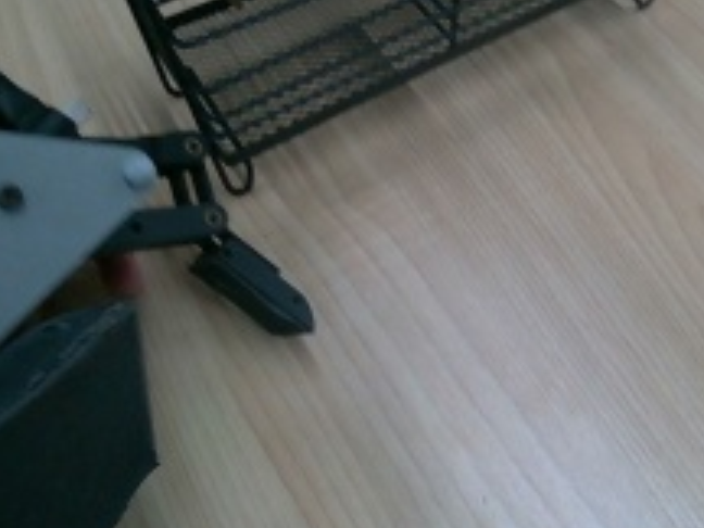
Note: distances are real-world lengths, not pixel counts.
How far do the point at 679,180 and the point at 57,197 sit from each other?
21.9 cm

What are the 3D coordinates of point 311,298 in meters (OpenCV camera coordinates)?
(-0.014, 0.012, 0.253)

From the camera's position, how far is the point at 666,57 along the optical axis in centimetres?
29.5

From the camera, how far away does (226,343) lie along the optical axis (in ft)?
0.816

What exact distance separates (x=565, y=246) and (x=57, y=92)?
22.7cm

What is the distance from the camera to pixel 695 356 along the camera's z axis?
224 millimetres

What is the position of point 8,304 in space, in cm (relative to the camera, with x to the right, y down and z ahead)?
(-6.1, 0.7, 13.3)

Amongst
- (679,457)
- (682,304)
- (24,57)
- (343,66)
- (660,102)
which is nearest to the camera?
(679,457)

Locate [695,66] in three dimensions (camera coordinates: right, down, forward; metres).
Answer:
(0.147, -0.084, 0.291)

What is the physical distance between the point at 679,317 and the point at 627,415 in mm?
41

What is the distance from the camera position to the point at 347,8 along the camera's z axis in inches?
12.97

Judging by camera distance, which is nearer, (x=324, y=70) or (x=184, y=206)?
(x=184, y=206)

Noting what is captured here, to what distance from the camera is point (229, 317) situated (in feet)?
0.832

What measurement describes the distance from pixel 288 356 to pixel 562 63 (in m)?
0.172

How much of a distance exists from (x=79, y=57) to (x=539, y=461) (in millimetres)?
265

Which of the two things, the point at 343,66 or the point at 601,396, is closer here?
the point at 601,396

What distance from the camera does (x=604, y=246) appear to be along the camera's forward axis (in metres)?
0.250

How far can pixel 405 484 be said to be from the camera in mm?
215

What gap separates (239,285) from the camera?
22.4 centimetres

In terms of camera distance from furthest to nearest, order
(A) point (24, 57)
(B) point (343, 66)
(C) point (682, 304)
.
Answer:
(A) point (24, 57) > (B) point (343, 66) > (C) point (682, 304)

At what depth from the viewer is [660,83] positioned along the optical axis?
0.288 m

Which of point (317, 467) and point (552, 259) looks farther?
point (552, 259)

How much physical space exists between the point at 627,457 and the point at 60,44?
29.9 centimetres
